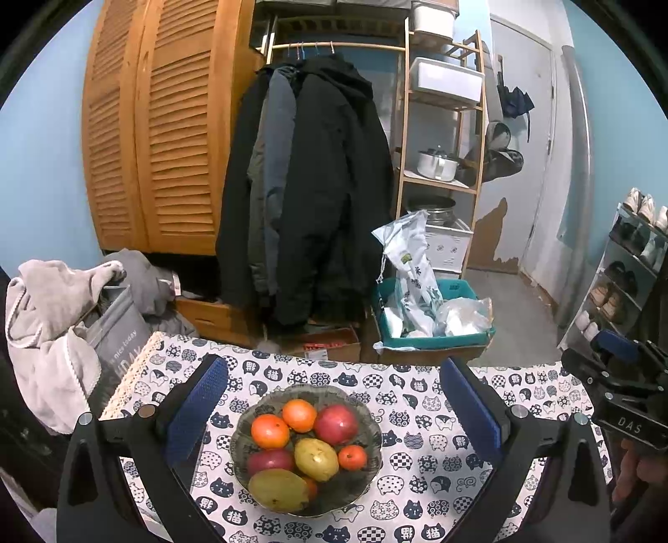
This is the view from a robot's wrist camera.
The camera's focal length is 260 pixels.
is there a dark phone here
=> No.
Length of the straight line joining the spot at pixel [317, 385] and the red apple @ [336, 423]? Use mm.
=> 129
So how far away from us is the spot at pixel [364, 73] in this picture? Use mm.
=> 799
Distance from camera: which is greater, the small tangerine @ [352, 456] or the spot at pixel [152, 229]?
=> spot at pixel [152, 229]
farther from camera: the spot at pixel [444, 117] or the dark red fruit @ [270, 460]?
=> spot at pixel [444, 117]
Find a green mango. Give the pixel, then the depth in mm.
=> [279, 490], 228 mm
